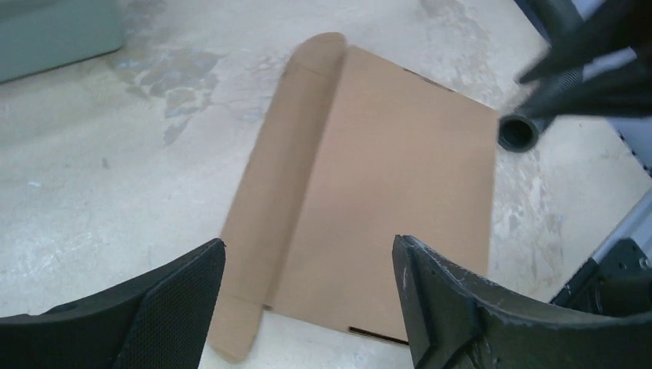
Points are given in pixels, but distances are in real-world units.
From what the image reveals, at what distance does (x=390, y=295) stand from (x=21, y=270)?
0.962 ft

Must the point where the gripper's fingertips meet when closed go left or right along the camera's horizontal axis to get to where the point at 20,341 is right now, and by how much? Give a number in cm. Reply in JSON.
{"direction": "left", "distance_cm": 3.7}

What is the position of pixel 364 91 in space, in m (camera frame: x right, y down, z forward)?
(0.034, -0.092, 0.322)

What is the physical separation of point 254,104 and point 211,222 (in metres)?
0.133

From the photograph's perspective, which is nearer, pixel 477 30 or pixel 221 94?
pixel 221 94

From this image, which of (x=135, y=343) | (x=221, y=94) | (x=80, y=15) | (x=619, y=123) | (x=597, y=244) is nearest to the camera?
(x=135, y=343)

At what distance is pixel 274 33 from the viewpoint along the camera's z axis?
1.278ft

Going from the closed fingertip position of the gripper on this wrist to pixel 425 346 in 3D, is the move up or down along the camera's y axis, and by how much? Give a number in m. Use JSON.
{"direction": "down", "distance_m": 0.025}

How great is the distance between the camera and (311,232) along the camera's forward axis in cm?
26.7

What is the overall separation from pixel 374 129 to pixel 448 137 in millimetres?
82

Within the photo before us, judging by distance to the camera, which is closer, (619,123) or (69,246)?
(69,246)

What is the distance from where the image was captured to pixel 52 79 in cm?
30.5

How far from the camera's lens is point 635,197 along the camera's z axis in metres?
0.480

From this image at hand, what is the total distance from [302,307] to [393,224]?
0.340 feet

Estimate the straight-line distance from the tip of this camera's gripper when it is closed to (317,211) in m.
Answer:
0.125

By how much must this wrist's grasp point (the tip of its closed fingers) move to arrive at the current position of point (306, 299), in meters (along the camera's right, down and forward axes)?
(-0.011, 0.061, 0.102)

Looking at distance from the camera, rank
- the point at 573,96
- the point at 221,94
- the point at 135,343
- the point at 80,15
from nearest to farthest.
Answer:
1. the point at 135,343
2. the point at 573,96
3. the point at 80,15
4. the point at 221,94

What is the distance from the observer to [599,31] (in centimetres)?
21.4

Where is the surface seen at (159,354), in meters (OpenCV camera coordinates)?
(-0.043, 0.042, 0.083)

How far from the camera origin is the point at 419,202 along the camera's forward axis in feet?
0.994

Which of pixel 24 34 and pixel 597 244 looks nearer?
pixel 24 34

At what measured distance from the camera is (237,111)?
347 mm

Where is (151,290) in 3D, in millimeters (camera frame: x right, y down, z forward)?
(-48, 28, 88)

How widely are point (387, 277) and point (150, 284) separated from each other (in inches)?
8.34

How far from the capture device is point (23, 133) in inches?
11.24

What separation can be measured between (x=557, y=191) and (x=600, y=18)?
284 millimetres

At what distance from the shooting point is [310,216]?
0.270 metres
